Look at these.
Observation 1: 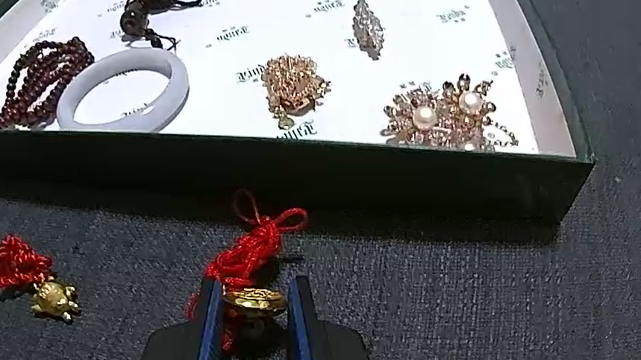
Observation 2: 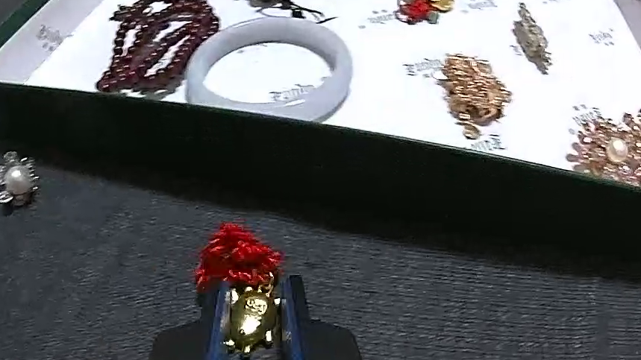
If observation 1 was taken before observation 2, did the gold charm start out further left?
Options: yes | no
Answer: yes
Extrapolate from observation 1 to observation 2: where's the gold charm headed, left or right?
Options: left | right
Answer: right
